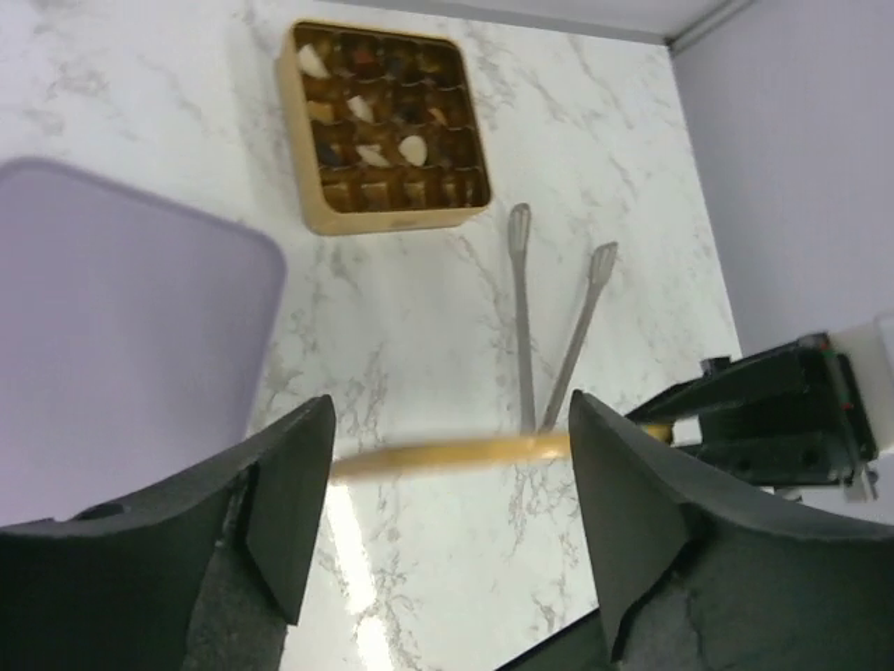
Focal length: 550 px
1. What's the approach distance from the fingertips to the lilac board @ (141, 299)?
That'd be 22.1cm.
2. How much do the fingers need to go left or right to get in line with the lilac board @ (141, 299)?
24.9cm to the left to line up with the lilac board @ (141, 299).
